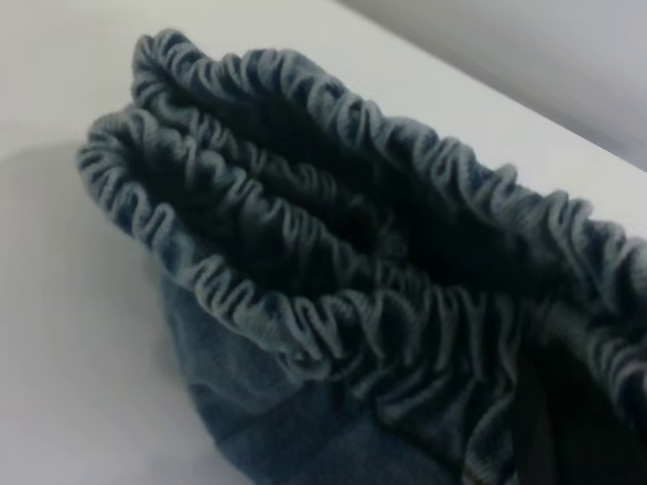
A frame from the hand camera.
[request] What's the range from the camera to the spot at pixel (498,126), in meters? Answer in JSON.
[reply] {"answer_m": 0.385}
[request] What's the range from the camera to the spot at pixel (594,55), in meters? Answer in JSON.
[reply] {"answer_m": 0.399}
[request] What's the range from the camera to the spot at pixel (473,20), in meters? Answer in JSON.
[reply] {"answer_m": 0.387}
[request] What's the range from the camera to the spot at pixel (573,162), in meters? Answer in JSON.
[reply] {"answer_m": 0.400}
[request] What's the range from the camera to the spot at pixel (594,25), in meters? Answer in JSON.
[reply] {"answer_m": 0.383}
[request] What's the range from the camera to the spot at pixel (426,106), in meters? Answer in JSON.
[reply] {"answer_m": 0.362}
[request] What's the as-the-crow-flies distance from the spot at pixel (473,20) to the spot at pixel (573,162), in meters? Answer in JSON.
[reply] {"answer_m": 0.102}
